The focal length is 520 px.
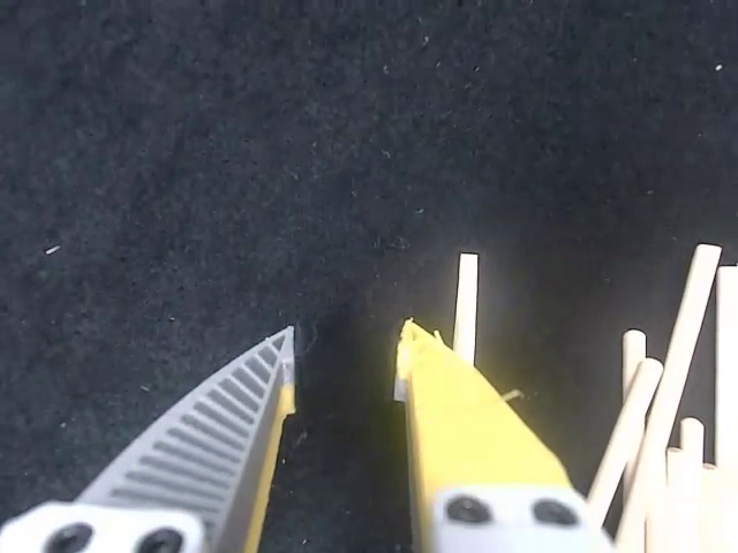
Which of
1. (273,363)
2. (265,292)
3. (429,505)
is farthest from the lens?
(265,292)

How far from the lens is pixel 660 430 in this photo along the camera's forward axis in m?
0.14

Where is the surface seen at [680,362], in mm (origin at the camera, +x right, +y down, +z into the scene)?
(90, 26, 145)

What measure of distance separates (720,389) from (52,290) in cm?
18.3

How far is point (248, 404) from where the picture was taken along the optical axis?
101 millimetres

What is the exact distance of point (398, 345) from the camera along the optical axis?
12.7 centimetres

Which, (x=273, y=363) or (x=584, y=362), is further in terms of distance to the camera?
(x=584, y=362)

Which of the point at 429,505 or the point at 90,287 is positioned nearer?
the point at 429,505

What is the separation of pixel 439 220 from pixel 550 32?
0.06 metres

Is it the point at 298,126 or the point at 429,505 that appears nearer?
the point at 429,505

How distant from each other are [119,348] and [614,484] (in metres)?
0.14

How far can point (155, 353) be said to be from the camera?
0.13 metres

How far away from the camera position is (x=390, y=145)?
0.14 meters

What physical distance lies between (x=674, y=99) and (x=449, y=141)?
0.209ft

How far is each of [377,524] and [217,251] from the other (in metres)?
0.08

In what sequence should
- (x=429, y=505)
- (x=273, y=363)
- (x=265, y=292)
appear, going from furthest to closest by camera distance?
(x=265, y=292)
(x=273, y=363)
(x=429, y=505)

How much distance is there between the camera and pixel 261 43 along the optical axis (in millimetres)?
130

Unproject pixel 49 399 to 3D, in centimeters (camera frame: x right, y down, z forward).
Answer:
(-7.6, 3.2, 13.0)

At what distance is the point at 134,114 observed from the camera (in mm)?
128

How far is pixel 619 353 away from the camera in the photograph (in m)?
0.15

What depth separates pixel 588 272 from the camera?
14.5 cm

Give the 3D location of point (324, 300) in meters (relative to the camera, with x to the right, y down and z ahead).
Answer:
(-0.008, 0.008, 0.136)
